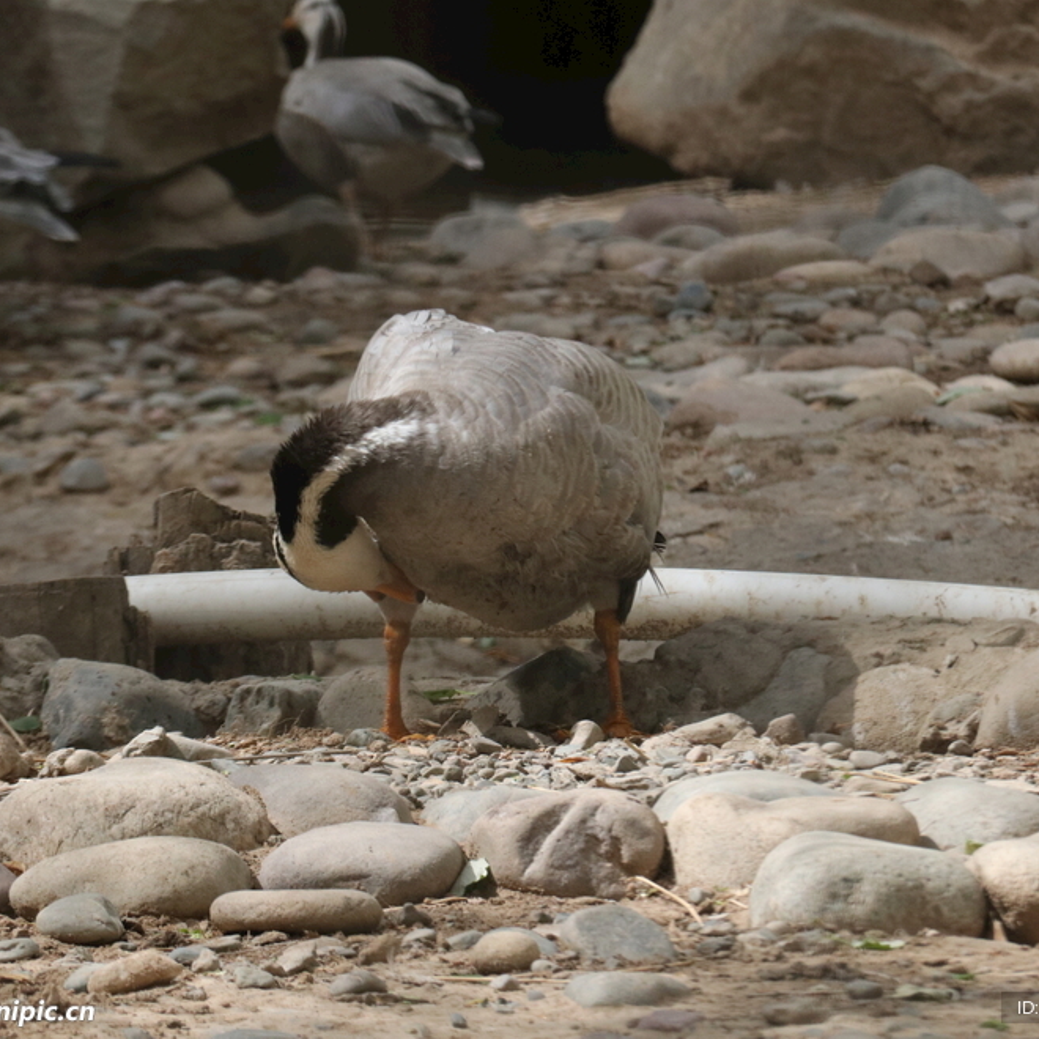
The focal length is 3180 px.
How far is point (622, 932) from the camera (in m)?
5.191
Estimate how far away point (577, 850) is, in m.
5.855
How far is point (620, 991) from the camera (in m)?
4.609
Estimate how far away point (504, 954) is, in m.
5.039
